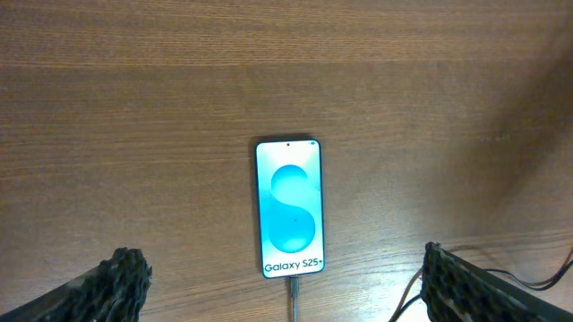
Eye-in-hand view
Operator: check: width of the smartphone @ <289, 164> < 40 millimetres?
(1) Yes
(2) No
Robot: (2) No
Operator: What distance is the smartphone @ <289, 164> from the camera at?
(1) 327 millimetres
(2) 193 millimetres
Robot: (1) 327 millimetres
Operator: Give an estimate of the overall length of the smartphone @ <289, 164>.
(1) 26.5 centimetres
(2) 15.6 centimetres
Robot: (2) 15.6 centimetres
